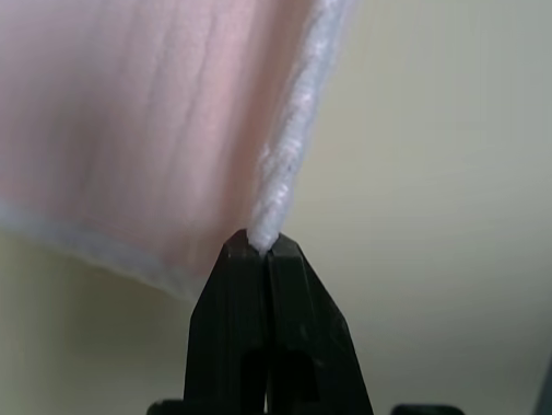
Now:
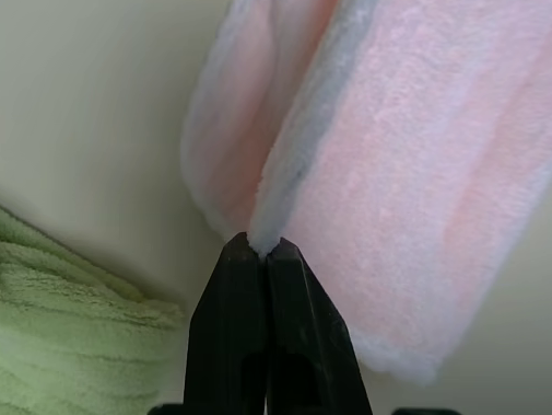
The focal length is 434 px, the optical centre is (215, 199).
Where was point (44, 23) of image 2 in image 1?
out of view
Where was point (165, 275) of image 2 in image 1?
out of view
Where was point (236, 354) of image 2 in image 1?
on the gripper
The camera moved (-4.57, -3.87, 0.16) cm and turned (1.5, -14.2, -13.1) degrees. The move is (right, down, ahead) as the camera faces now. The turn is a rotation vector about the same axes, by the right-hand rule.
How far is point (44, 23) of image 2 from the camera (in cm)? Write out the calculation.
In image 1: out of view, so can't triangulate
Estimated depth: about 18.3 cm
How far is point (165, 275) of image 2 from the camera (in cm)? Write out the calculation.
In image 1: out of view, so can't triangulate
Estimated depth: about 18.5 cm
